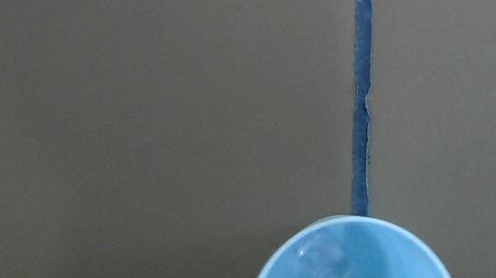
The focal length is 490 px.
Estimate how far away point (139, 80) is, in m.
0.270
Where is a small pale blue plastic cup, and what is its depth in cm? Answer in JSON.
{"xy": [348, 269], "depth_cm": 24.8}
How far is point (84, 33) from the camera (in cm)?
27.4
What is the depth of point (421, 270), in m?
0.196
